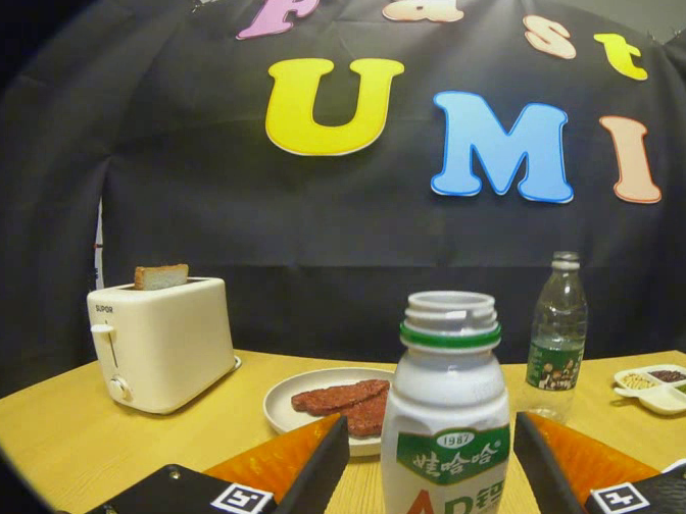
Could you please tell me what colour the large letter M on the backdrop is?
Light blue
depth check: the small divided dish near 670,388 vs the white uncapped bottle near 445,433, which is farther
The small divided dish sits farther back.
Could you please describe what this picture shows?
A gripper reaches towards a white bottle on a wooden table, with a toaster, a plate of meat, a clear bottle and a divided dish nearby, in front of a black backdrop with colourful letters.
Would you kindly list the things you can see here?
Toaster, bread, plate, meat, two bottles, divided dish, table, letters, gripper
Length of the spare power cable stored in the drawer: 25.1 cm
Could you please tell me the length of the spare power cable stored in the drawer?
25.1 cm
